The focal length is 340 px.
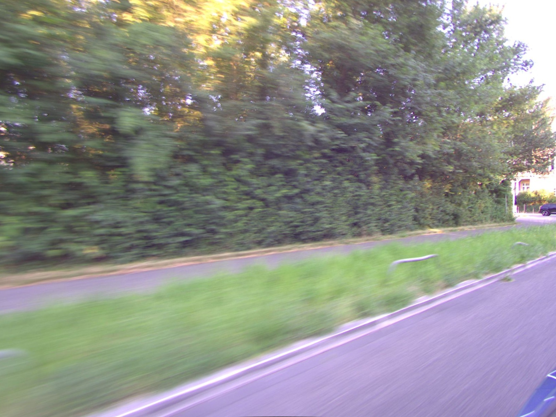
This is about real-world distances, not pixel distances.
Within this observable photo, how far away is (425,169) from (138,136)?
13.0 meters

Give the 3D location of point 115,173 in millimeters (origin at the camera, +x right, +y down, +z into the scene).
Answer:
(-3583, -743, 7629)

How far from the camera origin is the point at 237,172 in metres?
8.94

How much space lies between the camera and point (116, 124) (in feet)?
22.0

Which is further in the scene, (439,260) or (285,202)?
(285,202)

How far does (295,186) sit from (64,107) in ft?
20.0

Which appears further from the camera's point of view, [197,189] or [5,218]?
[197,189]

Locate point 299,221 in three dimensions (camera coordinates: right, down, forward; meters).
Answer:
(0.65, 0.39, 10.43)

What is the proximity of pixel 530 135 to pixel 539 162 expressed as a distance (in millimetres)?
2031

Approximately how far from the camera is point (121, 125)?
631cm

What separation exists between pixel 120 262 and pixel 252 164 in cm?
396

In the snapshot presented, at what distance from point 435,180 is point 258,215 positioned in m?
11.3

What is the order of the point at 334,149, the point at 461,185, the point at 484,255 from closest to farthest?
the point at 484,255, the point at 334,149, the point at 461,185

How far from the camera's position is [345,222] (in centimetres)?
1201

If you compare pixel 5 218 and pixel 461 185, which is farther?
pixel 461 185

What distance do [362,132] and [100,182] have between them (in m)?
7.27

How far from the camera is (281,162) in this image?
31.1ft

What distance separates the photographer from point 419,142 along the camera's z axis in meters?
13.2

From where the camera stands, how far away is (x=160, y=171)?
7.76 meters

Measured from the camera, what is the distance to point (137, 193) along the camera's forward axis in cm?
698

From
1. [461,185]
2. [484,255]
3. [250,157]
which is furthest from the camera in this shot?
[461,185]

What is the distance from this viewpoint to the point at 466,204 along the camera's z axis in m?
19.2

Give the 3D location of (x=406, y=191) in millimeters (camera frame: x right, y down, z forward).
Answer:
(5234, -677, 14007)
